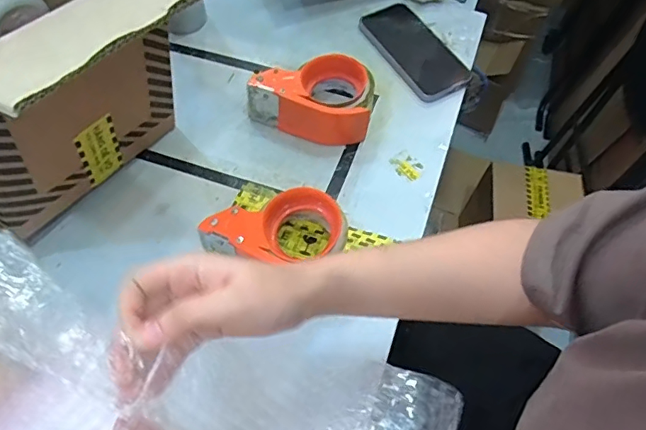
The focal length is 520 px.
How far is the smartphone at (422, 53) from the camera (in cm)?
70.9
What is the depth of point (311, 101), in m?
0.609
